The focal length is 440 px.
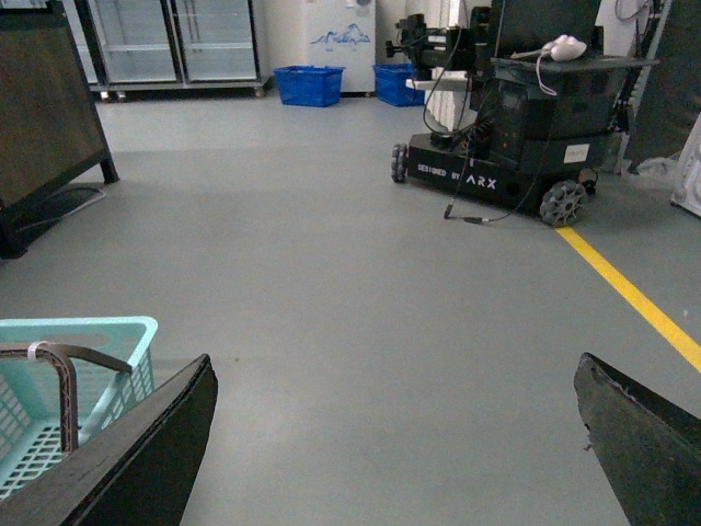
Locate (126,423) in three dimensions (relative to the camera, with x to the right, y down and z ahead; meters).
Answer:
(-0.039, 0.027, 0.075)

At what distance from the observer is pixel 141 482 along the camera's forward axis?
2.86 inches

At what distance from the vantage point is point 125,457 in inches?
2.71

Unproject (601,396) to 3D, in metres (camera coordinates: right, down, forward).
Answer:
(0.051, 0.026, 0.088)

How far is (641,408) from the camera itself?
0.258 feet

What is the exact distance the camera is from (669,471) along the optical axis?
72 mm

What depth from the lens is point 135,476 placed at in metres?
0.07

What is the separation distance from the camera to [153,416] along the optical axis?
0.08 meters

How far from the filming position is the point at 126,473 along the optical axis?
6.9cm

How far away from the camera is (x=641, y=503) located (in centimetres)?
7.9

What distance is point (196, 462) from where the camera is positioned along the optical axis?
0.293 ft
